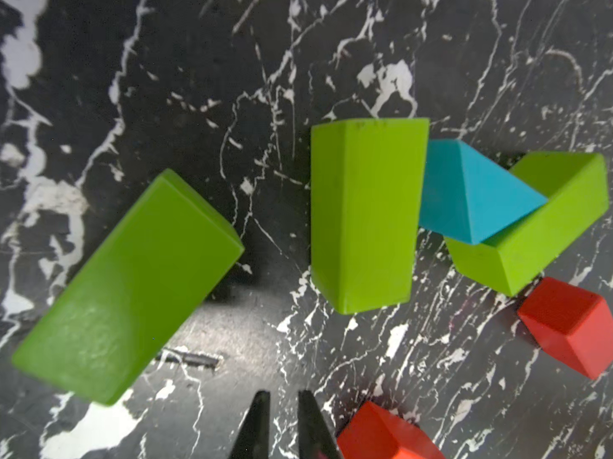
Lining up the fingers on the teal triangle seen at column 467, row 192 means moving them 6.2 cm right and 6.0 cm up.
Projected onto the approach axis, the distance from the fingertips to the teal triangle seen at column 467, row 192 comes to 3.2 cm.
